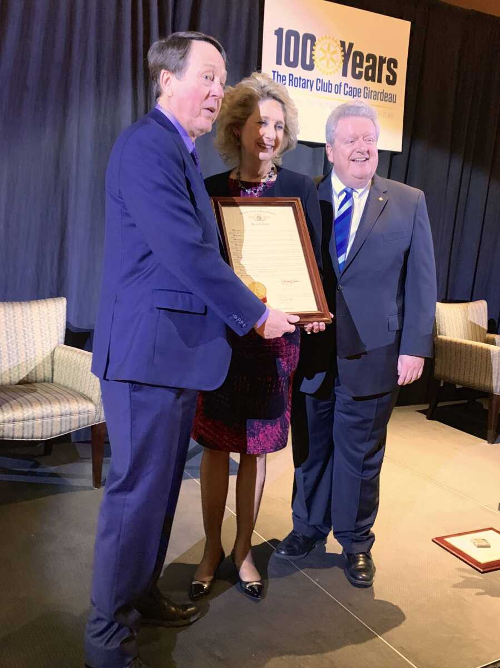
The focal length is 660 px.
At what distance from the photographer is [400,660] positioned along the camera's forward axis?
209 centimetres

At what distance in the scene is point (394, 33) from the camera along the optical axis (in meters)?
4.88

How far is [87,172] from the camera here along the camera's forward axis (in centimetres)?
394

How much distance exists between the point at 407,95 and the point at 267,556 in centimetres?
384

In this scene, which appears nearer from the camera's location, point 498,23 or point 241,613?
point 241,613

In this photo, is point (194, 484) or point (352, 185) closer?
point (352, 185)

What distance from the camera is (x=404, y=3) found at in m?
4.93

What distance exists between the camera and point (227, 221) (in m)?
2.02

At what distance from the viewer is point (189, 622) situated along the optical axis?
219cm

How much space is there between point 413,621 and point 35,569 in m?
1.41

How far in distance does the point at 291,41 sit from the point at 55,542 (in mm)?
3488

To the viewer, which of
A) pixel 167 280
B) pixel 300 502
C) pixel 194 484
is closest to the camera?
pixel 167 280

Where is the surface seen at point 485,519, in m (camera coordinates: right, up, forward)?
(1.15, -0.90, 3.23)

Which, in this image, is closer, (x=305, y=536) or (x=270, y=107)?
(x=270, y=107)

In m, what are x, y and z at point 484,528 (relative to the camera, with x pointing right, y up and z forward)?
(1.09, -0.91, 3.10)

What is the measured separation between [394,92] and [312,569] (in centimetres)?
373

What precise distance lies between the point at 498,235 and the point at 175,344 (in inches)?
194

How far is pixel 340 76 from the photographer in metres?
4.77

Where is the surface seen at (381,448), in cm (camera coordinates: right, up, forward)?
(52, -45, 260)

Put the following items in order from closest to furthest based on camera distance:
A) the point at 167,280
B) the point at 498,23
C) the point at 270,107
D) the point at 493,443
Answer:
the point at 167,280 < the point at 270,107 < the point at 493,443 < the point at 498,23

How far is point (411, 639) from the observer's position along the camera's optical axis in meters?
2.21

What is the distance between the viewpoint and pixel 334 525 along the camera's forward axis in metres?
2.62

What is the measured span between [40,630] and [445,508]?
206 centimetres
